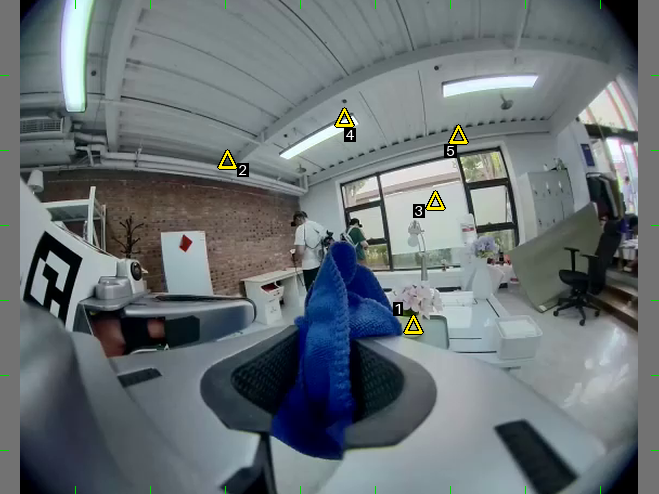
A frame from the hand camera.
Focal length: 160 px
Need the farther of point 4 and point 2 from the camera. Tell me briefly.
Point 2 is the farther one.
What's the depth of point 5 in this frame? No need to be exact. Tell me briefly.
Close to 7 ft.
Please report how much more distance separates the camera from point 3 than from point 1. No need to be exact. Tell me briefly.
Roughly 8 ft.
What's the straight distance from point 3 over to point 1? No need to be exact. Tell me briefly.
I get 11 ft.
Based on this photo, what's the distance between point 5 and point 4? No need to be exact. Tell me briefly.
It's about 7 ft.
